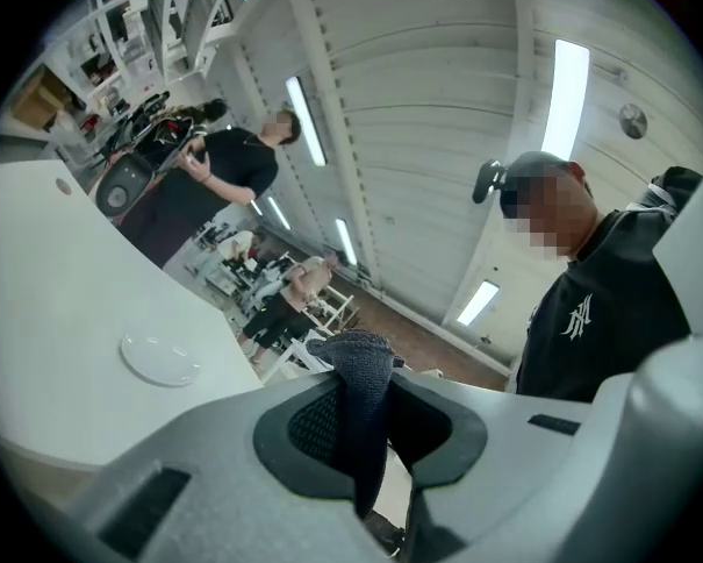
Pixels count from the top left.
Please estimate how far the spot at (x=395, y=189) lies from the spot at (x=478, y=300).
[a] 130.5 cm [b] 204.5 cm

b

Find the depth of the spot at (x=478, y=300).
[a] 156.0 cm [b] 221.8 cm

b

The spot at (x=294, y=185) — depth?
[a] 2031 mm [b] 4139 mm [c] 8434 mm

b

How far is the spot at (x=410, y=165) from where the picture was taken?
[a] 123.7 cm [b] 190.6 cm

b

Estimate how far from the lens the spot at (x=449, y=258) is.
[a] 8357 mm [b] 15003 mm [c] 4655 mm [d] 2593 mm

d

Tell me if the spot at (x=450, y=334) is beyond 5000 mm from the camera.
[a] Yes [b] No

b

